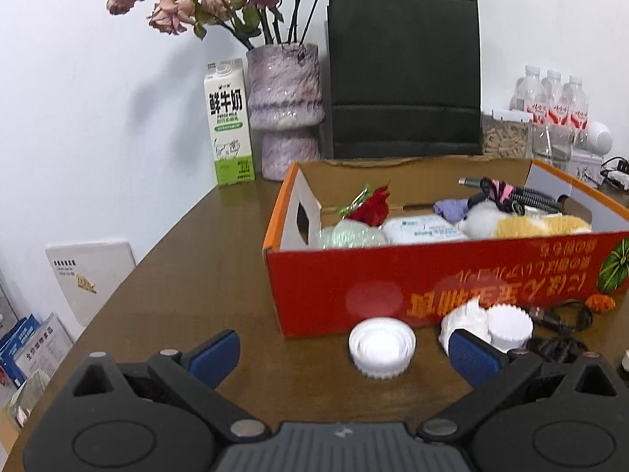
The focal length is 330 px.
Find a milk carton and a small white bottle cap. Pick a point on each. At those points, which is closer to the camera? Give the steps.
Milk carton: at (224, 84), depth ≈ 49.8 cm
Small white bottle cap: at (383, 344), depth ≈ 19.5 cm
Comparison: 19.5 < 49.8
Answer: small white bottle cap
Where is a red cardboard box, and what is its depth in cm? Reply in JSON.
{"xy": [324, 291], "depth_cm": 20.3}
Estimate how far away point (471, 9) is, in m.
0.41
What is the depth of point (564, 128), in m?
0.55
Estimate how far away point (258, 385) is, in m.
0.19
